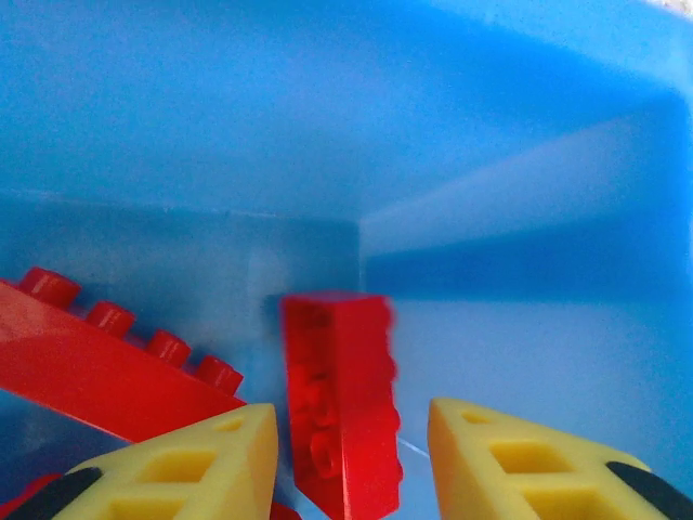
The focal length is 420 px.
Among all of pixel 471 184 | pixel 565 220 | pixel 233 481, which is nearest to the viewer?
pixel 233 481

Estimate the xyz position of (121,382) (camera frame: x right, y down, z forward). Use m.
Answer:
(-0.053, 0.029, 0.098)

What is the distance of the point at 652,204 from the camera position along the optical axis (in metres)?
0.072

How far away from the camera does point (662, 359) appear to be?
0.233 feet

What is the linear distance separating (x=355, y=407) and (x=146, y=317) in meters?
0.069

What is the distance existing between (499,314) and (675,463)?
0.042 m

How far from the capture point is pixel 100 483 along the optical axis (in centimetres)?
6.0

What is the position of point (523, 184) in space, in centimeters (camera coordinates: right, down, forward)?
(3.9, -1.7, 9.4)

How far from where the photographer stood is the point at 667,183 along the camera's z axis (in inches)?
2.71

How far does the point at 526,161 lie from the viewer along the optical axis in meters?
0.093

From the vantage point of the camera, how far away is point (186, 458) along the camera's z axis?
0.071 m

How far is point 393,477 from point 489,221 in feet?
0.239

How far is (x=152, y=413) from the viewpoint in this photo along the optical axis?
0.100 m

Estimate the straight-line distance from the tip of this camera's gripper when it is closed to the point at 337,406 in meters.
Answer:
0.017

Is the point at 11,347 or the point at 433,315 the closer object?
the point at 11,347

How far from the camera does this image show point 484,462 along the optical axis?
64mm

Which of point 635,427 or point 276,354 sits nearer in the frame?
point 635,427

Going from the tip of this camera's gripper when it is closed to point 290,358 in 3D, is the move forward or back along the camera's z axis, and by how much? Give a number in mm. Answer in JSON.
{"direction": "forward", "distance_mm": 34}

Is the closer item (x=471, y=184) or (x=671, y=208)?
(x=671, y=208)

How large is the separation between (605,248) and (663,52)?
3.3 cm

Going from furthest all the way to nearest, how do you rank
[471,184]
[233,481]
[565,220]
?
[471,184]
[565,220]
[233,481]

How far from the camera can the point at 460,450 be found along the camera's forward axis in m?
0.069

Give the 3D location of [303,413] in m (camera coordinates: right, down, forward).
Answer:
(-0.013, 0.044, 0.123)

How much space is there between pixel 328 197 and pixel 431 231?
0.033 metres

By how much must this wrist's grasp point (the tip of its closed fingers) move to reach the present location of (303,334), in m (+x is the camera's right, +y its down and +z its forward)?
(-0.014, -0.014, 0.028)

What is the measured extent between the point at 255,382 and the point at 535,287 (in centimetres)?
9.3

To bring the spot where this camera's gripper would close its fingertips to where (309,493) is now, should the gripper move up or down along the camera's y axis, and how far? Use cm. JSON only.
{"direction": "down", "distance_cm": 3.2}
